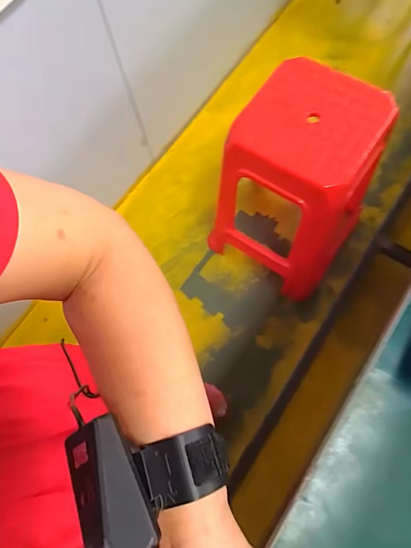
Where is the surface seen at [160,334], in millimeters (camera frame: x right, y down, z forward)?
(-28, 38, 226)

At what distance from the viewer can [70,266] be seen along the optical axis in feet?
0.71

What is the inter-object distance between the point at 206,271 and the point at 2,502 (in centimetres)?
102.6

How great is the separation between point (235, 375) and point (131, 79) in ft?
3.23

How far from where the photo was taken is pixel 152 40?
1149 mm

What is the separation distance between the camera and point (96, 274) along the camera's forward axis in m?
0.22

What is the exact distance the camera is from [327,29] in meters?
1.74

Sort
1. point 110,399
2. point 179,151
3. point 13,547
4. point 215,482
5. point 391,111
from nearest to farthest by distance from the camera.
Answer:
point 215,482
point 110,399
point 13,547
point 391,111
point 179,151

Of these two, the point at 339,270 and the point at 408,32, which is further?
the point at 408,32

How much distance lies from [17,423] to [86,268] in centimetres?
17.6

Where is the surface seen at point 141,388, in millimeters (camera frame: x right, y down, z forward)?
(-38, 69, 217)

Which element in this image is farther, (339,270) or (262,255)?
(339,270)

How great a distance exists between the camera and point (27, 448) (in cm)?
30.1

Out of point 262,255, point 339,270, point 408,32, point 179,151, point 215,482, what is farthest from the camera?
point 408,32

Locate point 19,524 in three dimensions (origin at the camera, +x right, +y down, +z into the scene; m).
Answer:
(-0.141, 0.191, 0.274)

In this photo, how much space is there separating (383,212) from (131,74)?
995 millimetres

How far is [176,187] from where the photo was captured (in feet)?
4.65

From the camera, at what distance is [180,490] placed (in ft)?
0.66

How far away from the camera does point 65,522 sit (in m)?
0.31

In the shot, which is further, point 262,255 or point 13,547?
point 262,255

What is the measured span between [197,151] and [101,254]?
1.30 metres

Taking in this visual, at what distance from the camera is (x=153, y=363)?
22.0 cm

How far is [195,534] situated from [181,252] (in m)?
1.13
